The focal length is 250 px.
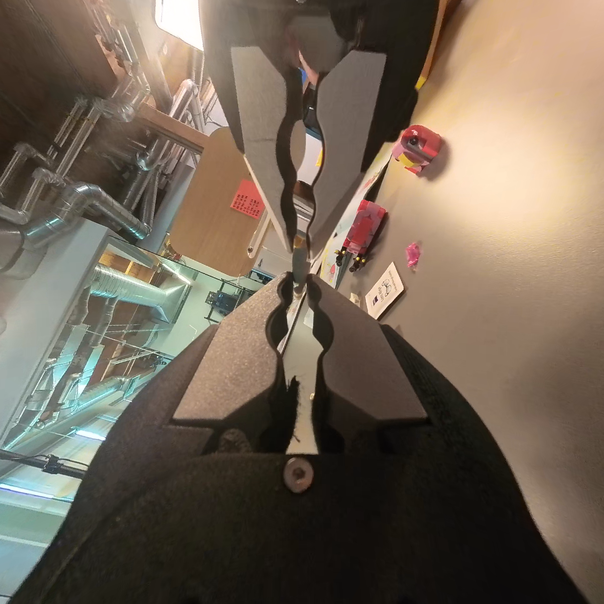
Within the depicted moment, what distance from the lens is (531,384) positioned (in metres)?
0.10

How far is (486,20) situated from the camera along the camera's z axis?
28.7cm

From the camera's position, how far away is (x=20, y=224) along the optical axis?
2.23m

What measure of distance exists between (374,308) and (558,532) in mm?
187

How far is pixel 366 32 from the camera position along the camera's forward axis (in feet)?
0.30

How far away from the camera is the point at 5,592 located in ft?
6.97

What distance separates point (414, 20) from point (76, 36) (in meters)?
3.50

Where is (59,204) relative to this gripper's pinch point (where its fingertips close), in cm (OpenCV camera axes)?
(-223.9, -88.1, 218.9)

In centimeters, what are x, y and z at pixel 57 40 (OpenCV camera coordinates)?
(-201.7, -216.2, 209.2)

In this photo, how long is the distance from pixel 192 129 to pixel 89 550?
364.3cm

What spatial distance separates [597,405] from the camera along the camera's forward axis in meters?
0.09

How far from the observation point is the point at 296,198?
1383mm

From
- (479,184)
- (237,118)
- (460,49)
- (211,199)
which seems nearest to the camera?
(237,118)

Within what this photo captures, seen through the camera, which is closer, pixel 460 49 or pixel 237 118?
pixel 237 118

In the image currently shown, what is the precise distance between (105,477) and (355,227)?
0.33 m

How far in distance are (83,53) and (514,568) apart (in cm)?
366.3

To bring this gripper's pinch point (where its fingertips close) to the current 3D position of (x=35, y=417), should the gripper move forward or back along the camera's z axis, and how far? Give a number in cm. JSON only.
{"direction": "forward", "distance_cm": 293.2}

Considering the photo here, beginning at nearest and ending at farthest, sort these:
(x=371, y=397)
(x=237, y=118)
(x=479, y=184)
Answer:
(x=371, y=397)
(x=237, y=118)
(x=479, y=184)

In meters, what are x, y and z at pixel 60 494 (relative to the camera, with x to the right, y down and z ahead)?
(-3.128, 2.499, 3.287)

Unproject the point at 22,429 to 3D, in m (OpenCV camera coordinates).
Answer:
(-3.274, 1.492, 2.965)

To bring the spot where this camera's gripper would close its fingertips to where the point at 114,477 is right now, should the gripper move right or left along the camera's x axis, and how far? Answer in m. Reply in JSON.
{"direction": "left", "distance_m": 0.039}

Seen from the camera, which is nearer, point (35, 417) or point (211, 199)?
point (211, 199)

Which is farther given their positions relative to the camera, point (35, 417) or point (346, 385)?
point (35, 417)

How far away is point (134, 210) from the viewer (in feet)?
11.58

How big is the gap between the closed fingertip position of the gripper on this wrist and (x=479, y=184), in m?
0.15

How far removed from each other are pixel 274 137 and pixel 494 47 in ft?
0.95

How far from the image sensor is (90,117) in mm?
2426
